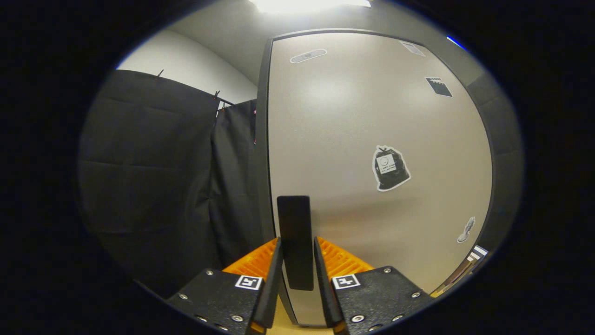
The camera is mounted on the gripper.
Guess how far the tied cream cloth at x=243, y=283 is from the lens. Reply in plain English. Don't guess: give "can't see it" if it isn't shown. can't see it
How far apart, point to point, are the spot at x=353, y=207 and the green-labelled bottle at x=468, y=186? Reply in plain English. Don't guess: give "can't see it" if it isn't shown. can't see it
